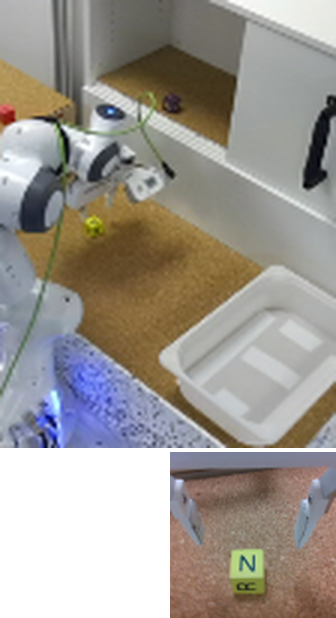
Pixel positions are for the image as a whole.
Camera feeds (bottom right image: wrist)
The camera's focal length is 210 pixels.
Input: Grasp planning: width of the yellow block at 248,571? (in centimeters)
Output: ~3.3 centimeters
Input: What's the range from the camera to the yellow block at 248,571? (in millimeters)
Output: ~203 millimeters
